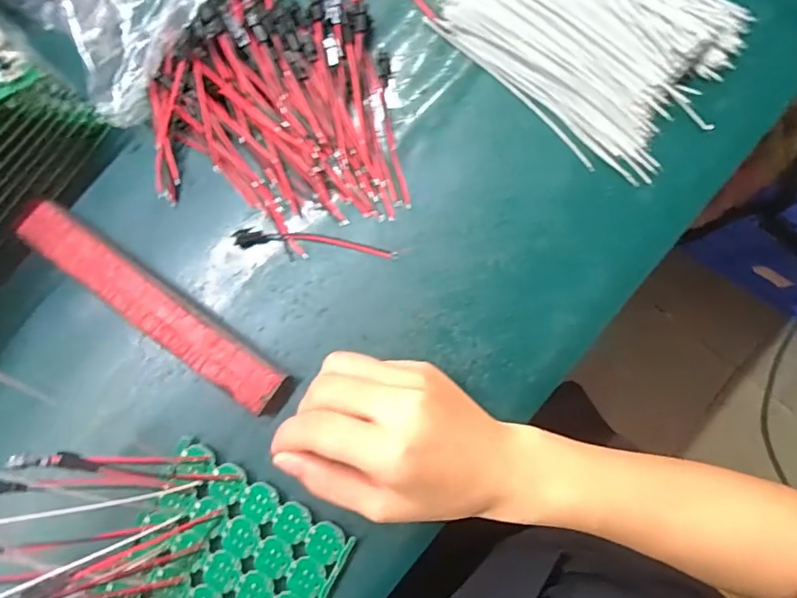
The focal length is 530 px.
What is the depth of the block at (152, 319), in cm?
33.0
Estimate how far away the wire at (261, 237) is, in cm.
33.4
